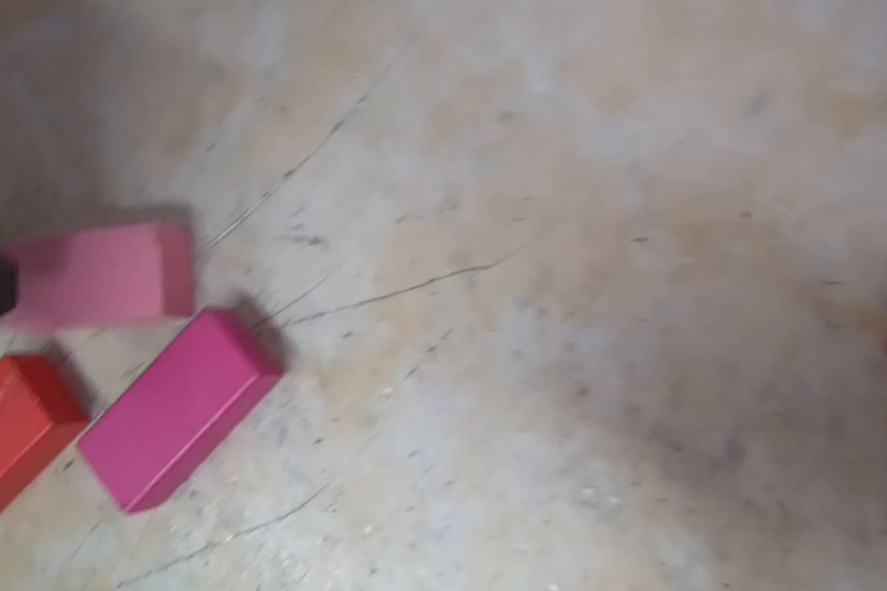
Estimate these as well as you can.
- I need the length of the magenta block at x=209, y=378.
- About 6.4 cm
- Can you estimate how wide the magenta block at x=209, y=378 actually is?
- About 3.2 cm
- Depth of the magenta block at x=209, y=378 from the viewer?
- About 19.1 cm
